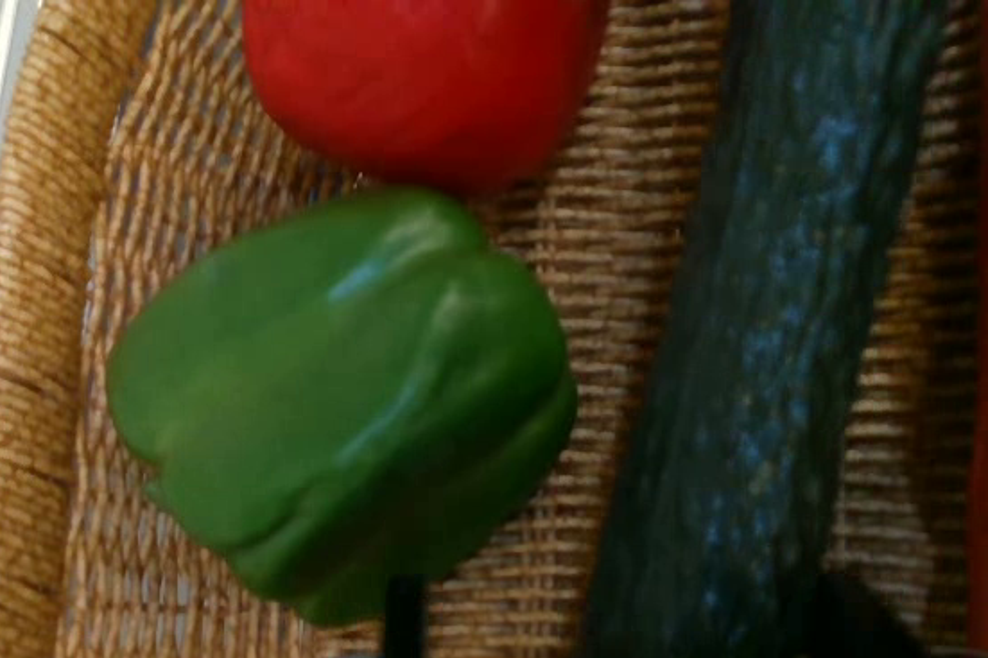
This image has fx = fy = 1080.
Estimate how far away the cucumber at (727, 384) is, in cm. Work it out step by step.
Actual span: about 3.4 cm
Edges: (652, 367), (848, 412)
Span in pixels = sqrt((848 - 652)^2 + (412 - 367)^2) = 201 px
Depth = focal length * actual span / span in pixels = 1080 * 3.4 / 201 = 18.3 cm
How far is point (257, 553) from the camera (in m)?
0.19
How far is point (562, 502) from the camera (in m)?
0.24
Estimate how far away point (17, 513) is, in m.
0.21
